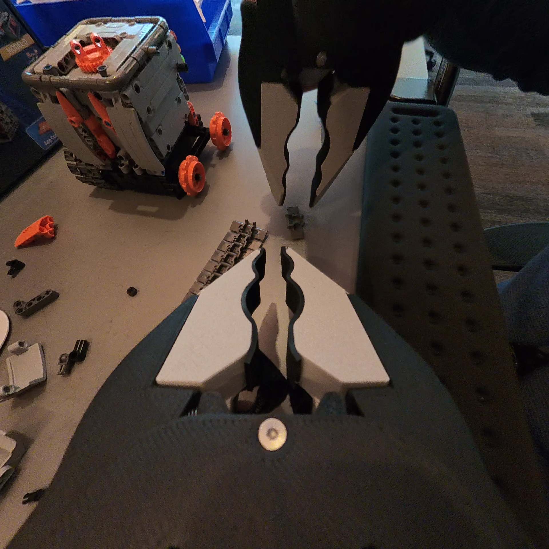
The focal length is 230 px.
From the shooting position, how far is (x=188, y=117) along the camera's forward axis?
0.262m

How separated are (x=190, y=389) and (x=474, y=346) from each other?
0.178m

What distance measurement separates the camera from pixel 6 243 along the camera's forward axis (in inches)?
9.72

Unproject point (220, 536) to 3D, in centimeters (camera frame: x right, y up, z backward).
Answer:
(-0.9, -4.2, -3.7)

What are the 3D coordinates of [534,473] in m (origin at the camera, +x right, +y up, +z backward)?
(0.135, -0.104, -0.120)

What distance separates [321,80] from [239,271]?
152 mm

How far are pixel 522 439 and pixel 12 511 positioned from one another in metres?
0.305

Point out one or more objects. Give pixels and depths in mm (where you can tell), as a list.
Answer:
- grey table [124, 267]: 222 mm
- blue bin [177, 29]
- single small grey track link [294, 226]: 224 mm

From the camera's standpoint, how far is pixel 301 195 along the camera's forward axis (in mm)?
251

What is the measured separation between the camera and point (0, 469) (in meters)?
0.144

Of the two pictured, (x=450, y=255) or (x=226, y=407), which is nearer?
(x=226, y=407)

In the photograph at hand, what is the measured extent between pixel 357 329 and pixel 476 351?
0.418ft

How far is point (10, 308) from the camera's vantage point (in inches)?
8.26

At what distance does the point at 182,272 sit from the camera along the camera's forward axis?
21.6cm

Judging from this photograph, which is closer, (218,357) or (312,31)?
(218,357)

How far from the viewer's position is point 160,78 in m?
0.195

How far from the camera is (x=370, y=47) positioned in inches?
4.91

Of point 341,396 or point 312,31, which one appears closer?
point 341,396
